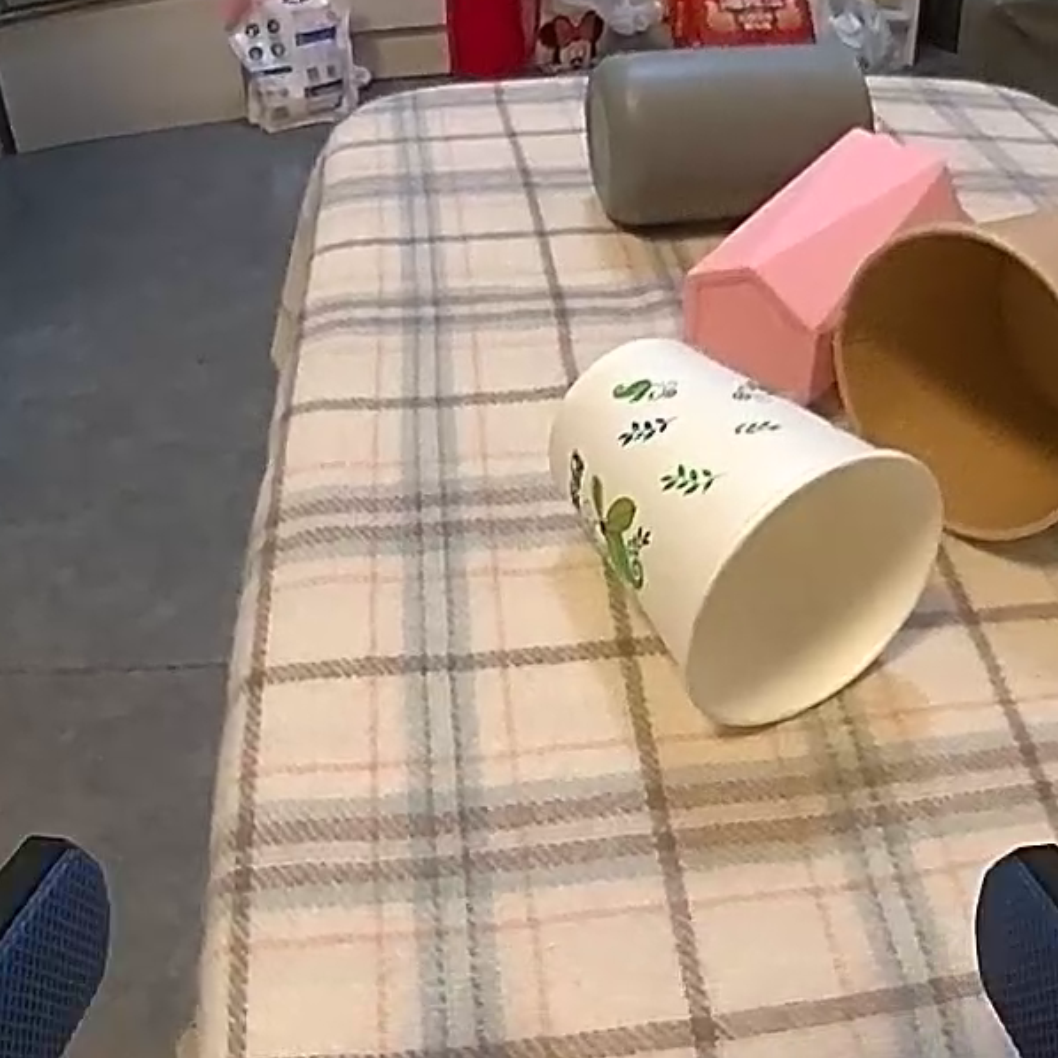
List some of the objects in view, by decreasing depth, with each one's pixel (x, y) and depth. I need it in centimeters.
gray cylindrical container: [699, 135]; 37.5 cm
pink box: [766, 302]; 30.4 cm
white paper cup: [775, 552]; 22.0 cm

